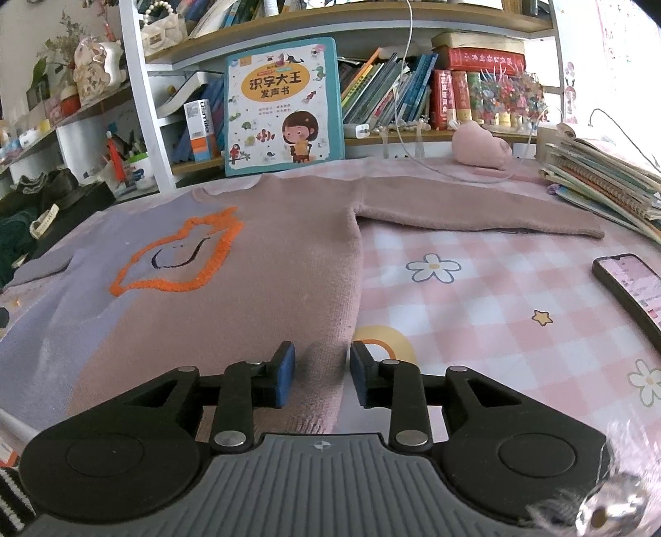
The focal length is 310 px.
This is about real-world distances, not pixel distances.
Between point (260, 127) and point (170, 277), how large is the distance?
42.2 cm

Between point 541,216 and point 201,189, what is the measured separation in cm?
49.1

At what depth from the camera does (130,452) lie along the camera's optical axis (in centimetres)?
4.5

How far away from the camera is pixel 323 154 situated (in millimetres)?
551

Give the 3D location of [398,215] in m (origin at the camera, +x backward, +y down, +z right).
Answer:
(-0.296, -0.060, 0.077)

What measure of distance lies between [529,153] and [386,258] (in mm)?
544

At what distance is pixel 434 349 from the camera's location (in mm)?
163

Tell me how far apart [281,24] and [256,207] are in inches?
17.25

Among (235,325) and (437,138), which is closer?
(235,325)

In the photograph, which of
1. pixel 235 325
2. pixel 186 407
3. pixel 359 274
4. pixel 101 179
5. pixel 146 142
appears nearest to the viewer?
pixel 186 407

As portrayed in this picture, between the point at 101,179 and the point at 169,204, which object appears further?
the point at 101,179

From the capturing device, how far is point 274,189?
0.426m

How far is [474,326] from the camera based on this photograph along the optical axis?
172mm

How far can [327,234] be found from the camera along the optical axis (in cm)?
27.9

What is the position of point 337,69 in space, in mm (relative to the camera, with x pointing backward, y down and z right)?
(-508, -404, 32)

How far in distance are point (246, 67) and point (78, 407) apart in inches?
25.93

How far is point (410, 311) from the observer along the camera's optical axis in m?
0.193

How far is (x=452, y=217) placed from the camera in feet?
0.941

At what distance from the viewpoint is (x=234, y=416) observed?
2.52 inches

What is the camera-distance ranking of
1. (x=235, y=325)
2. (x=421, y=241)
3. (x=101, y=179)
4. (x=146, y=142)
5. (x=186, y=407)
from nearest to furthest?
1. (x=186, y=407)
2. (x=235, y=325)
3. (x=421, y=241)
4. (x=146, y=142)
5. (x=101, y=179)

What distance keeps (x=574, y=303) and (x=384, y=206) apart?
0.212 meters

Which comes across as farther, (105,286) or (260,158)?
(260,158)

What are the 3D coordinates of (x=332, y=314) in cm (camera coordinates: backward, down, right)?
(-16.9, 2.1, 0.6)
